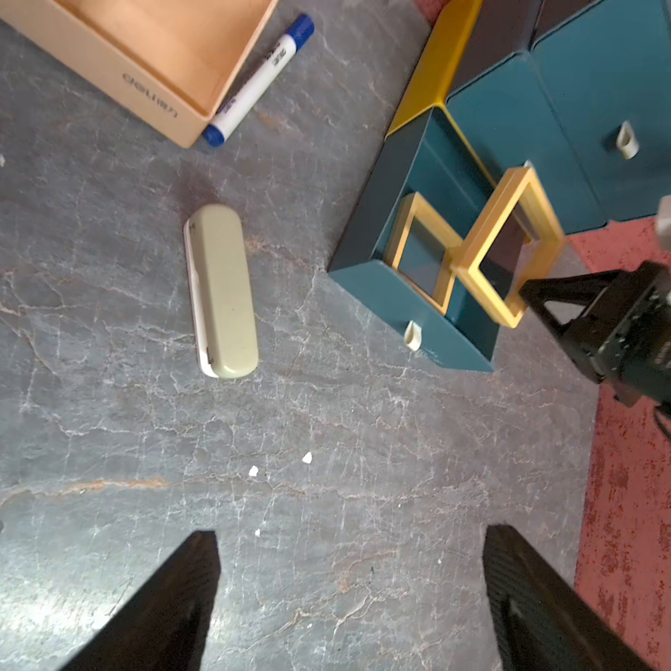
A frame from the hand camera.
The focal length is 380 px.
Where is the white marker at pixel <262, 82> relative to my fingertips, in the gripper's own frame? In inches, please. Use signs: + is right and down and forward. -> (-2.7, -4.6, 10.9)
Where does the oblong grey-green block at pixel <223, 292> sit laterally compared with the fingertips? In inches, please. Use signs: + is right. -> -3.2
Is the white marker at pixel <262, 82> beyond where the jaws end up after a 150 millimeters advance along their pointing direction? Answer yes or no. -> Yes
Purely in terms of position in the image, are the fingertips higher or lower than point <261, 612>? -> Higher
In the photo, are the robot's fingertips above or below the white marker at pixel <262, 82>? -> Below
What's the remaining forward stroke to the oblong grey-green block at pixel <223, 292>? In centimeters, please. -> 16.0
